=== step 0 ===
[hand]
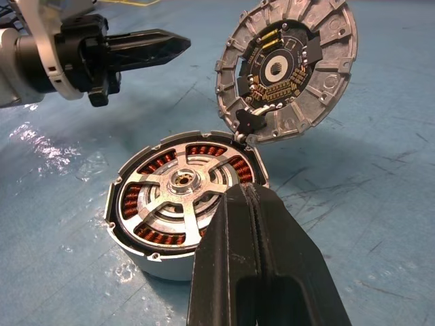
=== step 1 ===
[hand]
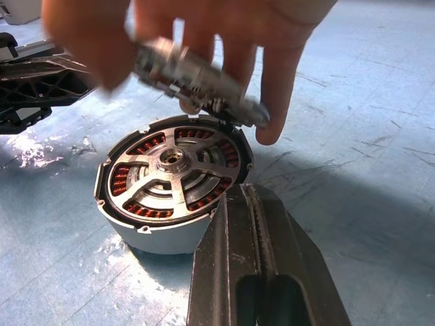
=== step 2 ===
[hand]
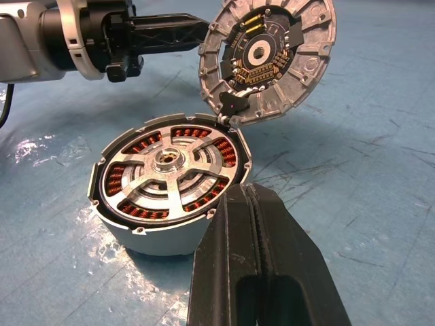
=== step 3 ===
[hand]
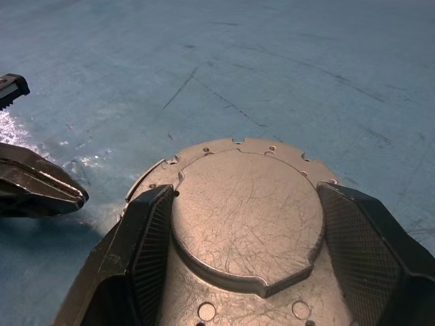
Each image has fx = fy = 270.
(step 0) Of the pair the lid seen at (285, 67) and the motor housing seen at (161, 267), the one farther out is the lid.
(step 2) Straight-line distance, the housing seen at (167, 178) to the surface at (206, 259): 8.7 centimeters.
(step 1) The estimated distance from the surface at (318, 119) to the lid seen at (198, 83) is 13.7 centimeters.
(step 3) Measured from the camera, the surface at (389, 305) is 6.2 centimeters away.
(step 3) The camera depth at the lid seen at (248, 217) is 9.3 centimeters.
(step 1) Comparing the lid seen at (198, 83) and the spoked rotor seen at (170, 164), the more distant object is the spoked rotor.
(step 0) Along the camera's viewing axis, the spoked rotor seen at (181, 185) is 15.1 centimeters out.
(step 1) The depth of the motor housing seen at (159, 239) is 13.1 centimeters.
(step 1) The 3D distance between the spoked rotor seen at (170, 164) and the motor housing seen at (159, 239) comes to 4.3 centimeters.
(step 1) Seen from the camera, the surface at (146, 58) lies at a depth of 10.2 centimeters.
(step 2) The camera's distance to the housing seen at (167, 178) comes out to 14.8 centimeters.
